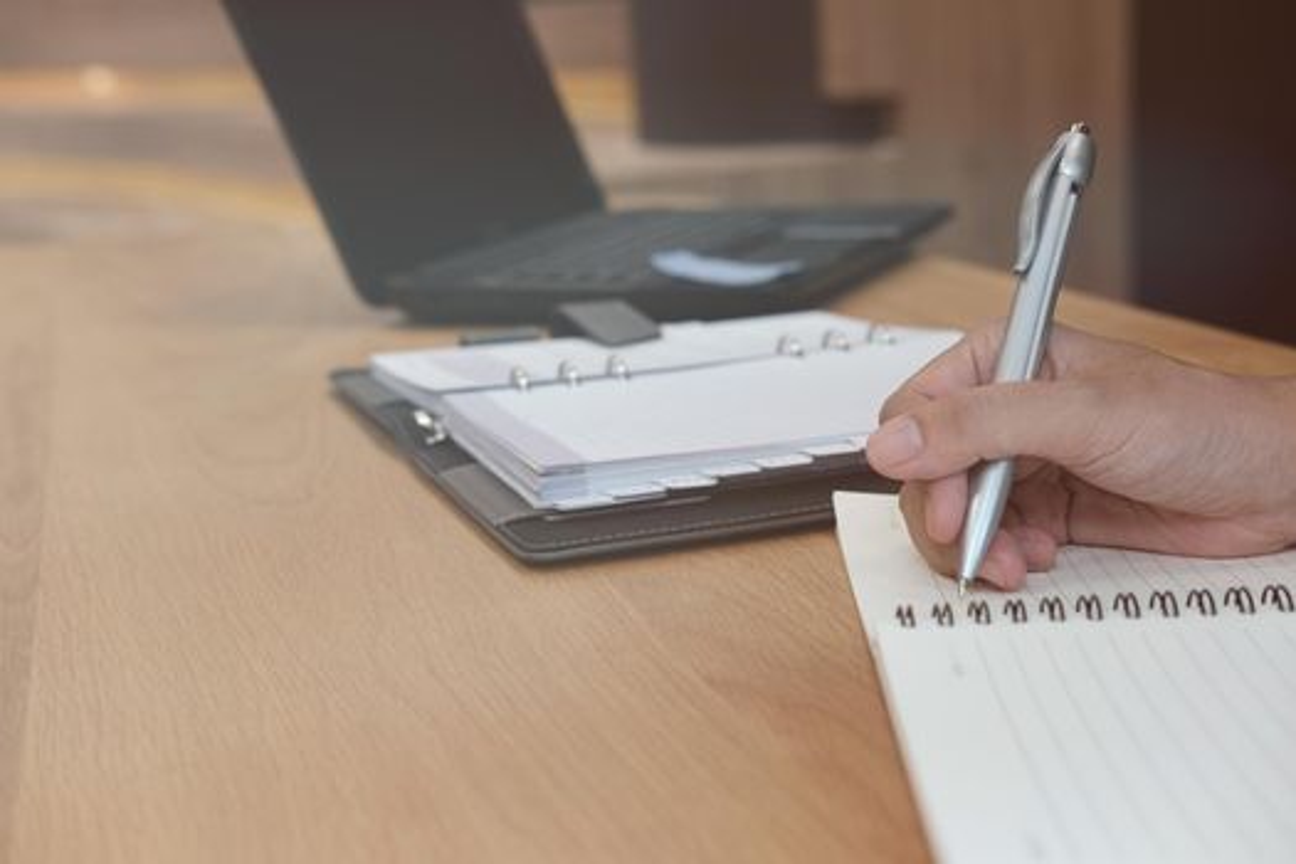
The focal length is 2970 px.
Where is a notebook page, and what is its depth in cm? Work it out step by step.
Position in the image: (623, 356)
Edge pixels: (376, 371), (909, 332)
Apparent span = √((909 - 376)² + (371 - 332)²) = 534 px
True span ≈ 20.3 cm
Depth = focal length · true span / apparent span = 2970 · 20.3 / 534 = 112.9 cm
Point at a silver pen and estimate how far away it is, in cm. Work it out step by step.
Position in the image: (1028, 317)
Edge pixels: (963, 593), (1077, 124)
Apparent span = √((1077 - 963)² + (593 - 124)²) = 483 px
True span ≈ 14.2 cm
Depth = focal length · true span / apparent span = 2970 · 14.2 / 483 = 87.3 cm
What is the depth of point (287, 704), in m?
0.811
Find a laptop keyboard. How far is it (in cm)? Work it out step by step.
Position in the image: (633, 250)
Edge pixels: (430, 270), (860, 240)
Apparent span = √((860 - 430)² + (270 - 240)²) = 431 px
True span ≈ 20.3 cm
Depth = focal length · true span / apparent span = 2970 · 20.3 / 431 = 139.9 cm
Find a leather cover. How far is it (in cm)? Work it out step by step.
Position in the image: (620, 519)
Edge pixels: (339, 396), (887, 490)
Apparent span = √((887 - 339)² + (490 - 396)²) = 556 px
True span ≈ 17.6 cm
Depth = focal length · true span / apparent span = 2970 · 17.6 / 556 = 94.0 cm
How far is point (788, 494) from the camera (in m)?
0.948
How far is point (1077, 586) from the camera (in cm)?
85.4
